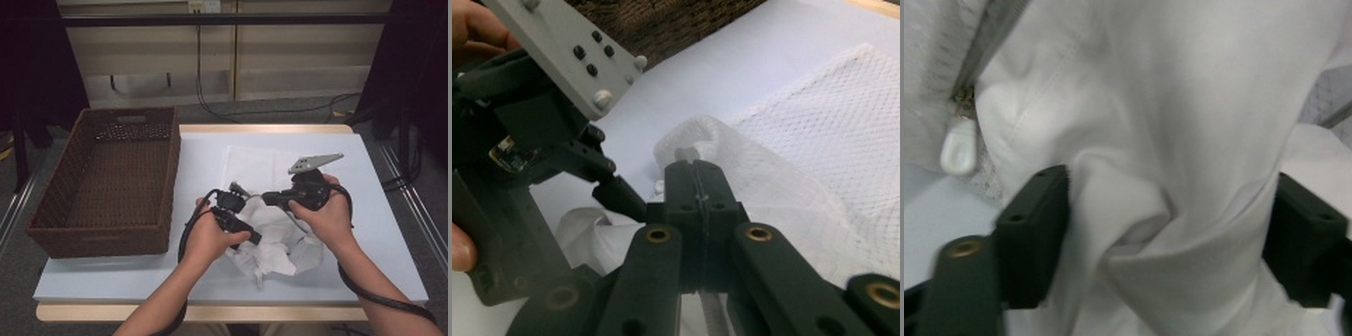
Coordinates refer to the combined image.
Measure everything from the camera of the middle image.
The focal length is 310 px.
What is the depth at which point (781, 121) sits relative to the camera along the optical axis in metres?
0.277

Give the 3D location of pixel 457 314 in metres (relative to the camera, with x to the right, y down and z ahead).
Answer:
(-0.163, 0.109, 0.218)

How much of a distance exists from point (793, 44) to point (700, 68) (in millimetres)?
105

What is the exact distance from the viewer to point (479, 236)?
4.74 inches

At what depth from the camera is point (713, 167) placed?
0.391ft

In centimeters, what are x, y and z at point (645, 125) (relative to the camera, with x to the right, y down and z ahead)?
(-3.0, -4.2, 29.8)

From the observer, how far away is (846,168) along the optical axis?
24.2 cm

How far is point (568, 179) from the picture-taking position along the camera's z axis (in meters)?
0.274

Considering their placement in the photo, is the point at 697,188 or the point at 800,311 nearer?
the point at 800,311

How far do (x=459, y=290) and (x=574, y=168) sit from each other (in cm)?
15.3

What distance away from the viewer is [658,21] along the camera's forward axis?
0.315 meters

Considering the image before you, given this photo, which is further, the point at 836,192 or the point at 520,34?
the point at 836,192

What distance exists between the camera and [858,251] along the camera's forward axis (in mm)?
202

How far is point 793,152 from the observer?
256 millimetres

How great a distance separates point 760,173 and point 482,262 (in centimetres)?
18.5

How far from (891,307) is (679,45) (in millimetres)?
342

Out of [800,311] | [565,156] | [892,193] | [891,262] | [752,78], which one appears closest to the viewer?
[800,311]
